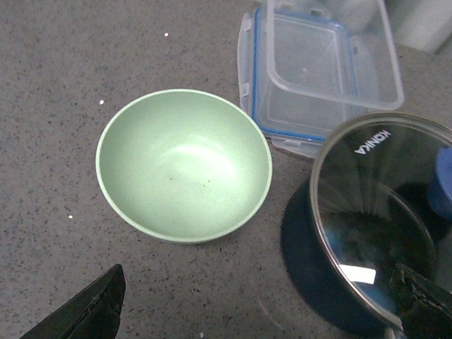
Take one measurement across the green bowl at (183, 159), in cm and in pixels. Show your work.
Real size ≈ 13.1 cm
Opposite edges: (96, 166), (271, 166)
Size in pixels = 271 - 96 = 175 px
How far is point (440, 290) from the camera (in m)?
0.09
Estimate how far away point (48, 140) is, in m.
0.30
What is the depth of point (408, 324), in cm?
9.2
